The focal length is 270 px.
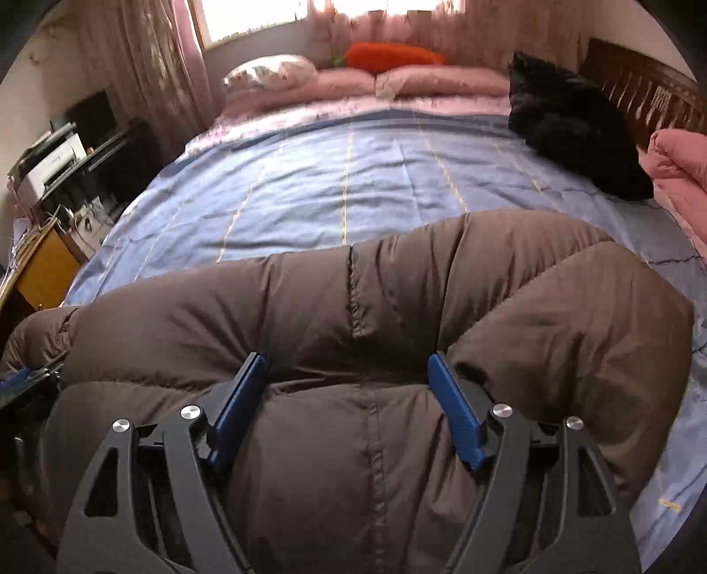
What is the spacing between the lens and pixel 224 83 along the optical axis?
93.0 cm

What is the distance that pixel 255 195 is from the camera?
444mm

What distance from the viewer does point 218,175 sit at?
53.2 cm

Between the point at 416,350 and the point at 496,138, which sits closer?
the point at 416,350

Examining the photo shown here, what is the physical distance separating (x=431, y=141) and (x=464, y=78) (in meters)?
0.670

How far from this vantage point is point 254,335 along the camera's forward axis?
0.436 ft

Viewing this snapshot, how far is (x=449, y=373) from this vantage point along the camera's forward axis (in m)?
0.095

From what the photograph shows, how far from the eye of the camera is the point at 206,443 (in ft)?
0.202

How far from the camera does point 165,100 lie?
100.7 centimetres

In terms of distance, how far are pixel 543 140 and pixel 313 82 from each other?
939mm

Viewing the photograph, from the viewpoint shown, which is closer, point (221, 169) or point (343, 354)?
point (343, 354)

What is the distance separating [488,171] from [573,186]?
0.180 meters

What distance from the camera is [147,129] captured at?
1.171 metres

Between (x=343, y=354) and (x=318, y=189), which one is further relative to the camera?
(x=318, y=189)

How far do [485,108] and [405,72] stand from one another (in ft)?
1.257

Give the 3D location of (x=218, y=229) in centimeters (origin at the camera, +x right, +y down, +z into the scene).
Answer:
(-20.7, -9.8, 39.1)

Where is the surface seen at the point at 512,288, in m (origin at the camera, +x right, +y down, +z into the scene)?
(0.079, -0.002, 0.115)
